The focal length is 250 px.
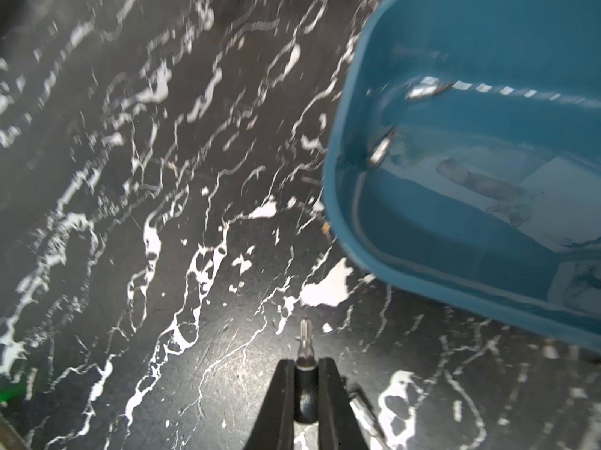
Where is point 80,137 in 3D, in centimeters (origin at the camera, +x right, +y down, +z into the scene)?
(-21.2, -7.9, 24.9)

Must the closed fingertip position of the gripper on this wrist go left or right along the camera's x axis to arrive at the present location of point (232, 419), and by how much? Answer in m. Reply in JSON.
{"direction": "left", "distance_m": 0.050}

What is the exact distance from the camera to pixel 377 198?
0.184 metres

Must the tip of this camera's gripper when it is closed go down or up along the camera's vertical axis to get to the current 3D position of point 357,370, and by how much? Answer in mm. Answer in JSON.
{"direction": "down", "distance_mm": 40}

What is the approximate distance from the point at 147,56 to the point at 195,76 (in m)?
0.061

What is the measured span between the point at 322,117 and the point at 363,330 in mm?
157

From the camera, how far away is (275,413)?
0.220 ft

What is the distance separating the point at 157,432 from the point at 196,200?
0.162m

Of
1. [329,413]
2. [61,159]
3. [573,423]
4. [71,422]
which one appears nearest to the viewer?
[329,413]

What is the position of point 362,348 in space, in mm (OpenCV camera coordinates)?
(42, 78, 169)

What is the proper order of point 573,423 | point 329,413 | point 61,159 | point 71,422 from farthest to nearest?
point 61,159 > point 71,422 > point 573,423 > point 329,413

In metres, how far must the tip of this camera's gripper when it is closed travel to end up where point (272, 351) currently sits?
0.094

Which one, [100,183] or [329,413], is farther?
[100,183]

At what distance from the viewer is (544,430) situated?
0.471 feet

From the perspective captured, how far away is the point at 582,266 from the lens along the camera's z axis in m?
0.154

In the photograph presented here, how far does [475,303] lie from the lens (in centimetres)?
10.4

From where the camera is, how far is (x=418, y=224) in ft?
0.577

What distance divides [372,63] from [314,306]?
0.512 feet

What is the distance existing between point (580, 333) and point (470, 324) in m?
0.068

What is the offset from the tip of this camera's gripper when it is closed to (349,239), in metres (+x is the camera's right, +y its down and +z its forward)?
(0.020, -0.045, 0.024)

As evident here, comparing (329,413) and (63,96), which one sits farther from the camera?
(63,96)

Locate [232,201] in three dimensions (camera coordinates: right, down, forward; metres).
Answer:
(-0.055, -0.018, 0.208)

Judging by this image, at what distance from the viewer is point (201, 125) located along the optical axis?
228 millimetres

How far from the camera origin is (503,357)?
0.506 ft

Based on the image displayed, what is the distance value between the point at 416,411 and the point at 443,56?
0.221m

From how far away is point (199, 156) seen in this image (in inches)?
8.74

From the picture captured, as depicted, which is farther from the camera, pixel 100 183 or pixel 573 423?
pixel 100 183
